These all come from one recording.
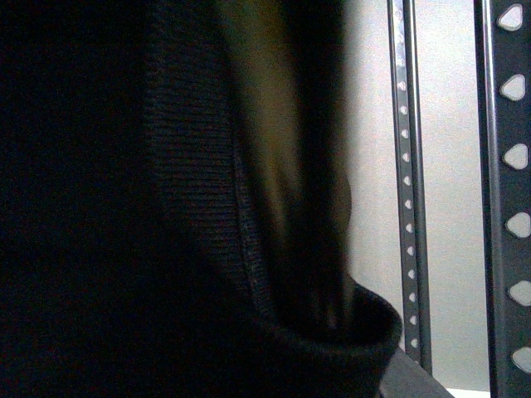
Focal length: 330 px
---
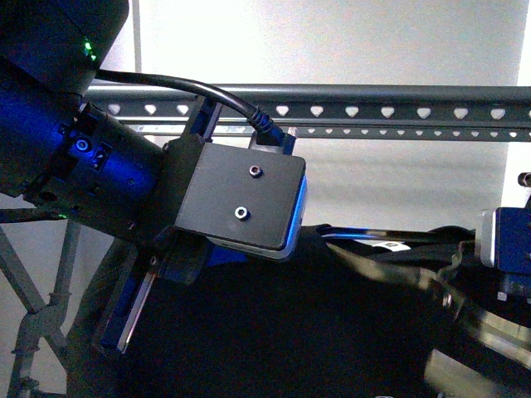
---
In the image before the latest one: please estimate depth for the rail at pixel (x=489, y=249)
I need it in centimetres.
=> About 27.1 centimeters.
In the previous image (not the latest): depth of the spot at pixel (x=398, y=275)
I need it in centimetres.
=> Somewhere near 78.7 centimeters.
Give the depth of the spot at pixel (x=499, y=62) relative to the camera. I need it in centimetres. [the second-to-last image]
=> Estimated at 25.8 centimeters.
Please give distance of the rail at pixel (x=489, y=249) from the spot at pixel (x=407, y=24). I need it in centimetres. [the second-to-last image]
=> approx 67.7 centimeters
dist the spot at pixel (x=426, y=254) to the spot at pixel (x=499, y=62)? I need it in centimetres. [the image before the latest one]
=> Somewhere around 53.6 centimeters.
